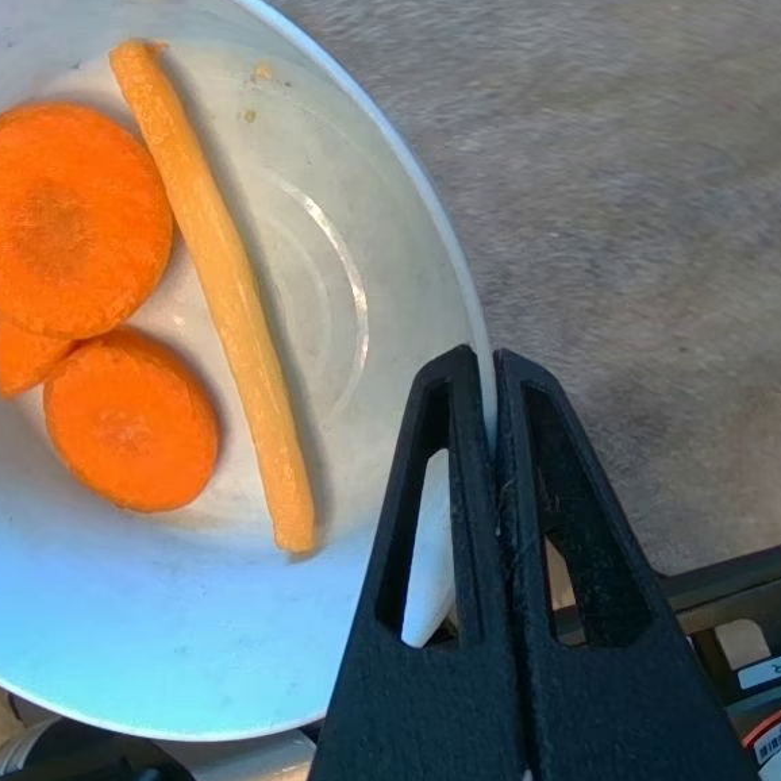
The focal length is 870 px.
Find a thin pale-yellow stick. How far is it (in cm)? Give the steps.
Location: (192, 192)
Edge pixels: (138, 41), (313, 548)
Span in the image = √((313 − 138)² + (548 − 41)²) = 536 px
Actual span ≈ 9.3 cm
Distance = focal length × actual span / span in the image = 870 × 9.3 / 536 = 15.1 cm
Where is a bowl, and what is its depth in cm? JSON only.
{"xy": [145, 622], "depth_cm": 16.0}
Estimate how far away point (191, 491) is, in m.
0.166
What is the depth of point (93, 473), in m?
0.167
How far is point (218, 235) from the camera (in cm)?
14.6
